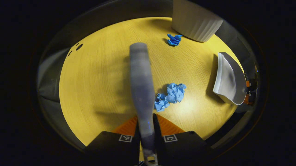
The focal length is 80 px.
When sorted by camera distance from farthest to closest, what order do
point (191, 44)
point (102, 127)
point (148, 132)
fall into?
1. point (191, 44)
2. point (102, 127)
3. point (148, 132)

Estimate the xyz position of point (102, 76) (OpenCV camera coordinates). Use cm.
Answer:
(-11.3, -2.2, 15.7)

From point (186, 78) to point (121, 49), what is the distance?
19.1cm

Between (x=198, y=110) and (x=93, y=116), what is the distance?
0.27 meters

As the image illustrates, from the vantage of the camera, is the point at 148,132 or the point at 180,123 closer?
the point at 148,132

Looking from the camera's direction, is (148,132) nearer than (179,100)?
Yes

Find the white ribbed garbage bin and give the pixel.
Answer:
[193, 23]

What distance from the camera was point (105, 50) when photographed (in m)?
0.17

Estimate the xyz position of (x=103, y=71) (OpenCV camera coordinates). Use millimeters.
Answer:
(-111, -38, 160)

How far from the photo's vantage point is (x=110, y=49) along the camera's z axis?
0.576 feet

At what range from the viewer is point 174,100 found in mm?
134

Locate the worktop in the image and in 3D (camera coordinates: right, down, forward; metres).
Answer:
[92, 92], at (-0.137, 0.023, 0.148)

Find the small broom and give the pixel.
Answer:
(141, 87)

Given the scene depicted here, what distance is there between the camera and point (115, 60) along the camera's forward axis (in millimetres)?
166

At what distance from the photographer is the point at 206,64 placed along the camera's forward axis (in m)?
0.18

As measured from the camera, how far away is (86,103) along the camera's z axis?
14.0cm

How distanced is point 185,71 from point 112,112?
0.673 feet

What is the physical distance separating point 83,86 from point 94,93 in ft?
0.16

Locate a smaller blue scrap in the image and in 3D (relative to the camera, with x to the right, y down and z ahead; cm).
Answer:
[174,39], at (8.0, -14.8, 16.9)

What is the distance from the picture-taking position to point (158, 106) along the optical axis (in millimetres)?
134

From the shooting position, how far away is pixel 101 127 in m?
0.13
